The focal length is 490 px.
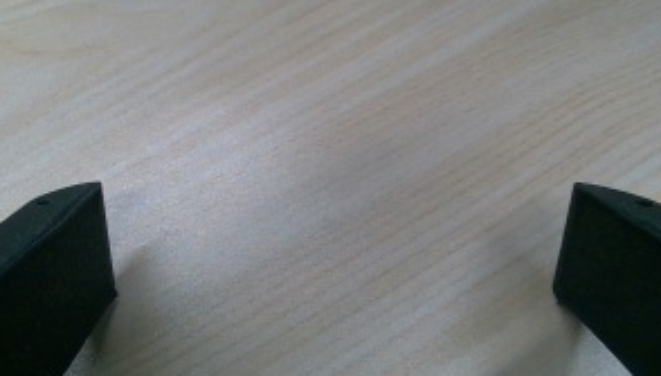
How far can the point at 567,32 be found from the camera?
0.182 metres

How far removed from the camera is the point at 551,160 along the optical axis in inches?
6.10

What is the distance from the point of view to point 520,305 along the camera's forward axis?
13.3 centimetres

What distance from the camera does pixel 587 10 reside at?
0.619 ft

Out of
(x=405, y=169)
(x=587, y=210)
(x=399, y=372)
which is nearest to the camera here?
(x=587, y=210)

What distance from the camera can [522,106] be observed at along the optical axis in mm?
164

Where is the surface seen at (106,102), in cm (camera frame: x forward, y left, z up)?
(15.3, 7.3, 2.8)

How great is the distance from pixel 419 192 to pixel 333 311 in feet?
0.144

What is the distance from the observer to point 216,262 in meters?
0.131

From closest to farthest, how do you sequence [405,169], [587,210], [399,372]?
[587,210] → [399,372] → [405,169]

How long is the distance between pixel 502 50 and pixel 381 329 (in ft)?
0.356

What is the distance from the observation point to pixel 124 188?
0.139 meters

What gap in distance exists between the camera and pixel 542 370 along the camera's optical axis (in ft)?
0.411

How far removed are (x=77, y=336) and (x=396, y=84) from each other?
0.122 m

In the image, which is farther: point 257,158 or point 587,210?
point 257,158

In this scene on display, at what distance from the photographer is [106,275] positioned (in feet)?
0.331

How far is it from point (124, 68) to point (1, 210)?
60 millimetres

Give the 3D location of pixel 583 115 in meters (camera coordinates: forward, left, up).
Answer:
(0.164, -0.081, 0.023)

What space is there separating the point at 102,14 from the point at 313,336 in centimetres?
13.7

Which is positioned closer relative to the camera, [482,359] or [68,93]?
[482,359]

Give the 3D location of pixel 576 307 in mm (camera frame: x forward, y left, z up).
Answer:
(106, -51, -25)

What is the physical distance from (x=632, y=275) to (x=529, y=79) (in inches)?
3.88

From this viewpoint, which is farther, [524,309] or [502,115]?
[502,115]
